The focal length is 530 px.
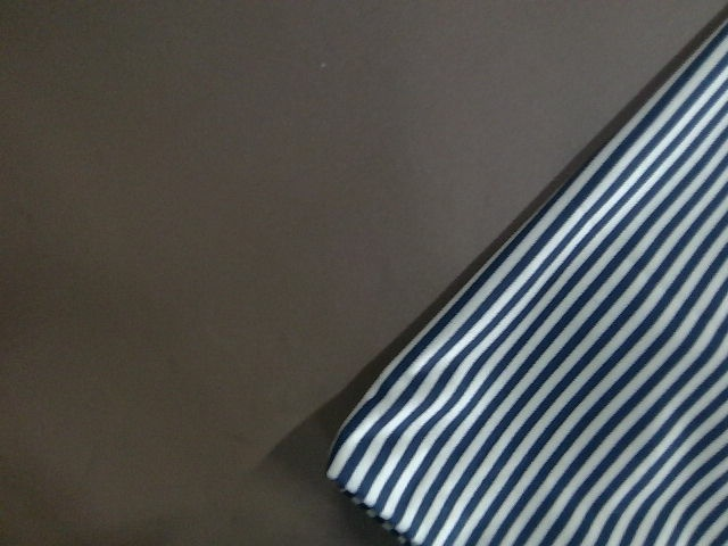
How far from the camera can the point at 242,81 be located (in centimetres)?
16.6

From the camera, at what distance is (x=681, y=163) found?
17.2cm

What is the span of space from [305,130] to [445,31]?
0.182ft

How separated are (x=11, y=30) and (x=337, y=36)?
0.10 m

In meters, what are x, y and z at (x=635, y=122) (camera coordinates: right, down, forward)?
(0.088, -0.050, 0.172)

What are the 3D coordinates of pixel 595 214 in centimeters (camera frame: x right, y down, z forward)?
(7.4, -2.0, 17.0)

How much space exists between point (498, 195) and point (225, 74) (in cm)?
9.5

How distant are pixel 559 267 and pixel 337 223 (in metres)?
0.07

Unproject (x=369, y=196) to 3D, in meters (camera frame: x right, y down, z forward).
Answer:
(0.001, -0.026, 0.169)

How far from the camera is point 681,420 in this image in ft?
0.56

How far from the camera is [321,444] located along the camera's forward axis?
16.8 centimetres

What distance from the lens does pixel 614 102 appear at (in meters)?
0.17

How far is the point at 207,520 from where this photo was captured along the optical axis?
0.546 ft

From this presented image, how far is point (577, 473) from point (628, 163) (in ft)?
0.33

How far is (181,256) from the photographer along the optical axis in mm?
166

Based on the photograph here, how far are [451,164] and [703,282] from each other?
0.09 m

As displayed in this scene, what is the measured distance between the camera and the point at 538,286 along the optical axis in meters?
0.17

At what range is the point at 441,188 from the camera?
17.0 cm
